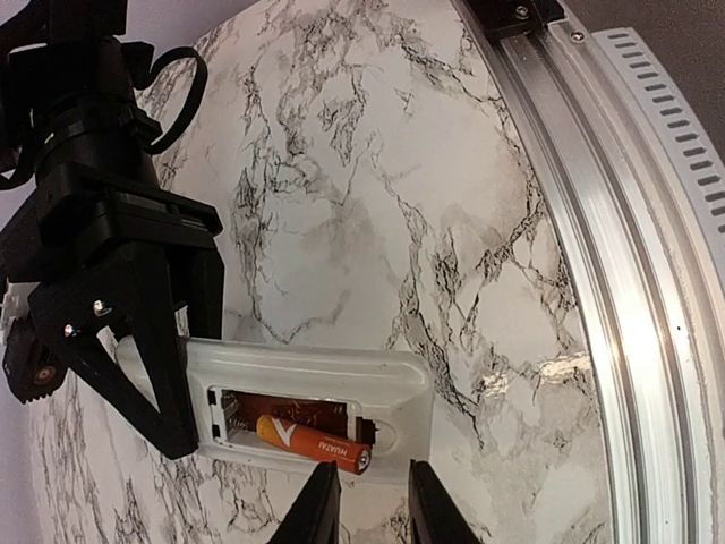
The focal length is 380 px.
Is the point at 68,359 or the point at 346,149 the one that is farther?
the point at 346,149

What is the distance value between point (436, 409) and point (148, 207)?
0.560ft

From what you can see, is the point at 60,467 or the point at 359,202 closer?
the point at 359,202

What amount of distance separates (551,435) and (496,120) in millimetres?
194

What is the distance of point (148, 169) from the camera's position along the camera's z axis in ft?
0.471

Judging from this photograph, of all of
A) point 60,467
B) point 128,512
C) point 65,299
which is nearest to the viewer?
point 65,299

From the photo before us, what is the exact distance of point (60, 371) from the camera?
15.8 centimetres

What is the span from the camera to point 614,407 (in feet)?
0.530

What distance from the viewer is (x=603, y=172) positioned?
192 millimetres

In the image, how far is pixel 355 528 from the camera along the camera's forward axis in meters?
0.196

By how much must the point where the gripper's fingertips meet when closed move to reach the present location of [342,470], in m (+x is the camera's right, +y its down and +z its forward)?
(-0.010, 0.008, 0.020)

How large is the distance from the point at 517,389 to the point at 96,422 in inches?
15.88

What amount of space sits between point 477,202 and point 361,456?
163mm

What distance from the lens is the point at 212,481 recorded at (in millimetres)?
243

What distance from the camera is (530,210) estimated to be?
0.206 m

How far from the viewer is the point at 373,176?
25.3 centimetres

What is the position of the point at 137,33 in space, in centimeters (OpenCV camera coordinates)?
(-35.3, -37.6, 42.5)

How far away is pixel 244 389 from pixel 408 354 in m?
0.057

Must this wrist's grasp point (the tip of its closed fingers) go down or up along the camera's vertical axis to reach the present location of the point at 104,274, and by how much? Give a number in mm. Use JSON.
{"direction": "up", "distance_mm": 55}

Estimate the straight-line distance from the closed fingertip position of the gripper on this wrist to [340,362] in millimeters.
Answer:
40

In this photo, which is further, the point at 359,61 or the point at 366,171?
the point at 359,61

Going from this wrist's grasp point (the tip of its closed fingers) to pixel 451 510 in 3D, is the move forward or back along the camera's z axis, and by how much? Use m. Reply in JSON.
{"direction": "back", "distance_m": 0.026}

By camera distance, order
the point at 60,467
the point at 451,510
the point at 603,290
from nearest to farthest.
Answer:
1. the point at 451,510
2. the point at 603,290
3. the point at 60,467

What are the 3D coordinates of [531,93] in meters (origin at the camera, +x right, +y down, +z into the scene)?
(0.110, -0.126, 0.222)

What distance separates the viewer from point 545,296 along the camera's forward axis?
19.1 cm

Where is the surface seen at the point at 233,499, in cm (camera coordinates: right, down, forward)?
(-9.7, 15.7, 23.3)

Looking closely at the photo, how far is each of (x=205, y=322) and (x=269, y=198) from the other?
160 millimetres
